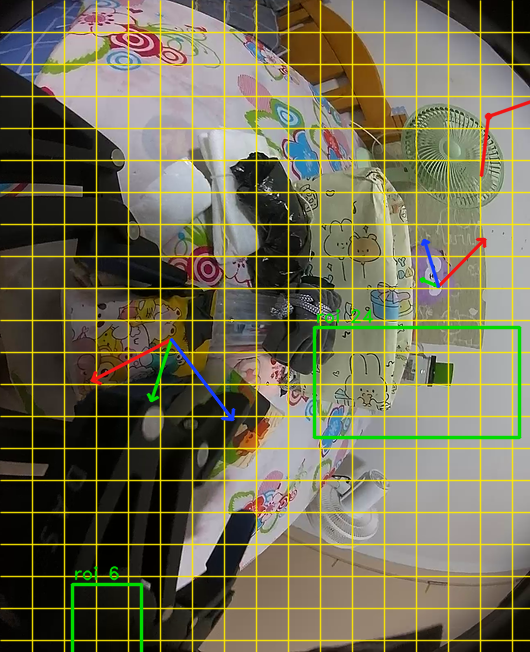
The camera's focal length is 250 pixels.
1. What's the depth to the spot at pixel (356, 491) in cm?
Roughly 59.8 cm from the viewpoint.
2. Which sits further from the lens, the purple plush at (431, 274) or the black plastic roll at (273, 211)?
That would be the purple plush.
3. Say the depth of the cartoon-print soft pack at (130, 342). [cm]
Around 9.2 cm.
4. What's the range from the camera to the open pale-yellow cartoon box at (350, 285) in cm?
It's 17.9 cm away.
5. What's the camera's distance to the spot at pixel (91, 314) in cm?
Approximately 8.0 cm.
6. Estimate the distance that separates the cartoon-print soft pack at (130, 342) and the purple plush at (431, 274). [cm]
Close to 58.7 cm.
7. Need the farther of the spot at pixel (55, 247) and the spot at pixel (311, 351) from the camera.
That's the spot at pixel (311, 351).
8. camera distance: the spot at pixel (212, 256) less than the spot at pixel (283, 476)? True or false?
True
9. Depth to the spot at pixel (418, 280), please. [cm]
It's about 44.0 cm away.
